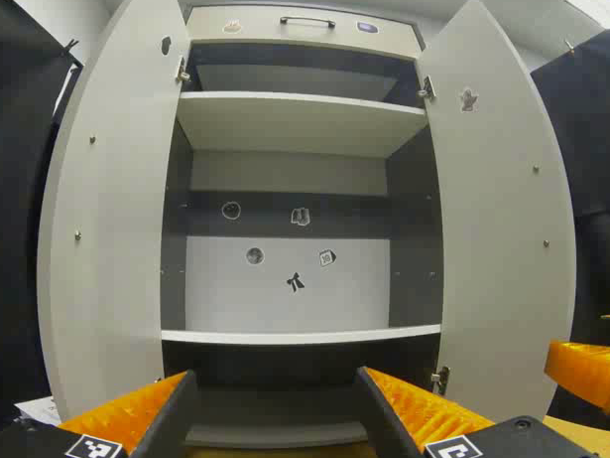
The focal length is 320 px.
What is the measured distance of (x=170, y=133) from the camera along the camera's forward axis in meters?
0.445

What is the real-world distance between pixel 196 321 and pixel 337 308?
32.6 cm

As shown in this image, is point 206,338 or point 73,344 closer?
point 73,344

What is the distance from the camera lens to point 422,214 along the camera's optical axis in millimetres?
570

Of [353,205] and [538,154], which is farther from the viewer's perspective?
[353,205]

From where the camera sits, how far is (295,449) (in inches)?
19.04

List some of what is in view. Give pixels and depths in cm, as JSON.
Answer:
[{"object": "open shoe cabinet", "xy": [299, 335], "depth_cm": 43.3}]

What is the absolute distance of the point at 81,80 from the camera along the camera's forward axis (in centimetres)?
19.1

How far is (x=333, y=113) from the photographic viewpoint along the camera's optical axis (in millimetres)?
546

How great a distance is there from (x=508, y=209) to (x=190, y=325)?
66.6cm

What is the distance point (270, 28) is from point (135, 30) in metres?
0.364

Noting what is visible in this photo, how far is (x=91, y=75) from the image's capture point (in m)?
0.195

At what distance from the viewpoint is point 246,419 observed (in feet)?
1.450

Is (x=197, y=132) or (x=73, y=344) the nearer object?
(x=73, y=344)

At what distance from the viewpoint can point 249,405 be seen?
1.646 ft

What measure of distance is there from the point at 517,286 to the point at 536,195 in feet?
0.399

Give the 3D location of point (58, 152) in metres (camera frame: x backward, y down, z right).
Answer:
(-0.180, -0.069, -0.188)

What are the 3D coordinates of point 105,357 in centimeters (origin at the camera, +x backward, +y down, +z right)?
(-23.3, 13.9, -18.9)
